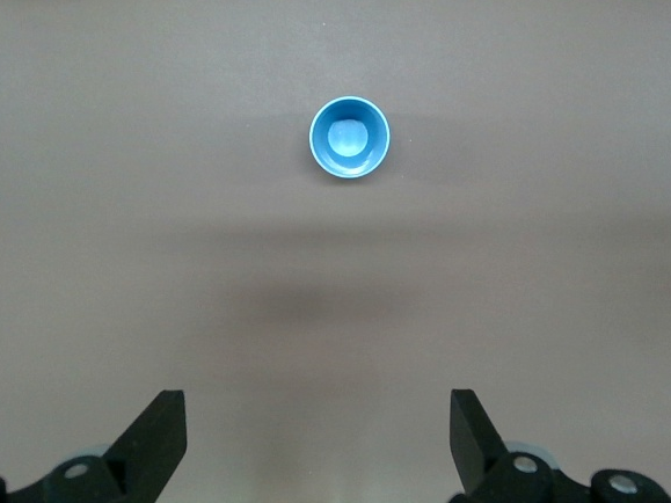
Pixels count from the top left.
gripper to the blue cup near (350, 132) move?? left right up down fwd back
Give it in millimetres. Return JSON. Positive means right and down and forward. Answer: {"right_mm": 13, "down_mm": -144, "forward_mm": 381}
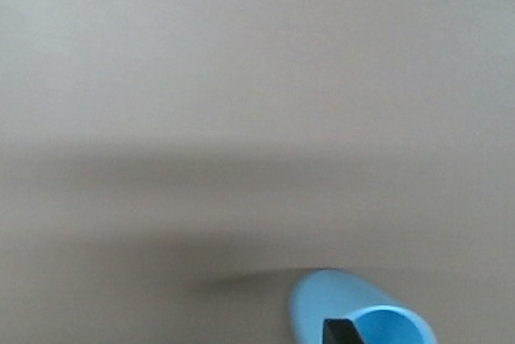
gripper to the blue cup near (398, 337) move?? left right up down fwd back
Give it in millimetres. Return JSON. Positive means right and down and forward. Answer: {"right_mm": 149, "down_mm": 105, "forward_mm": 209}
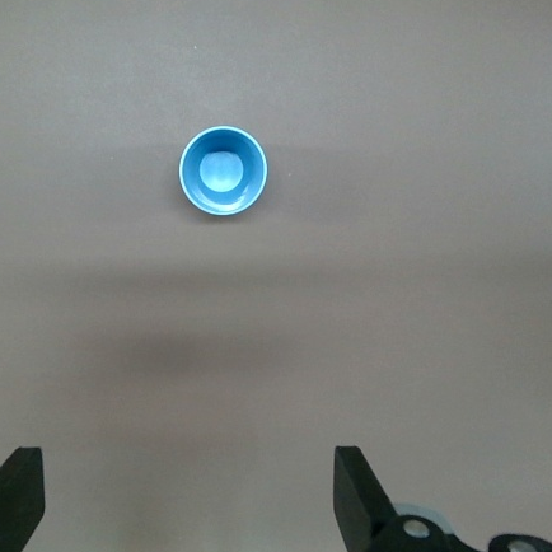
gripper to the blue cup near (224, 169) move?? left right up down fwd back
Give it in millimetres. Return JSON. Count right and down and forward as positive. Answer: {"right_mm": 13, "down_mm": -139, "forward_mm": 384}
